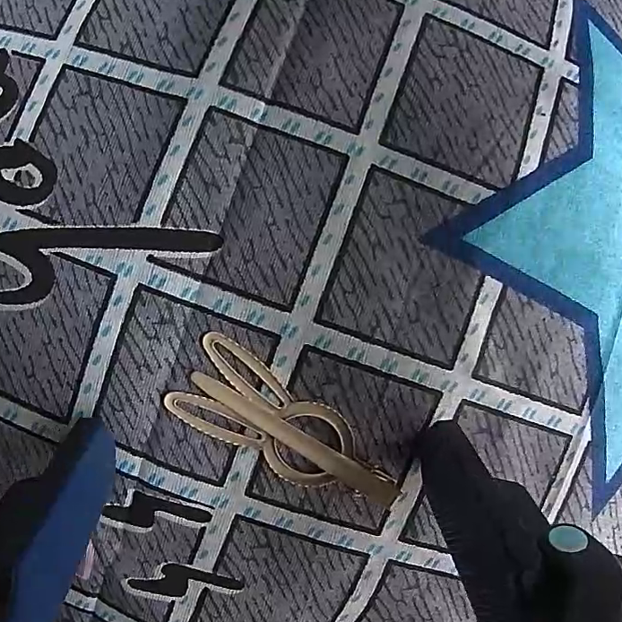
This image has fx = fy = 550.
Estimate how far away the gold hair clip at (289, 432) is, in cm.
10.9
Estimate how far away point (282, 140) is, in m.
0.107
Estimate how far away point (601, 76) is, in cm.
10.7
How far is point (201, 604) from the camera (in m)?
0.103
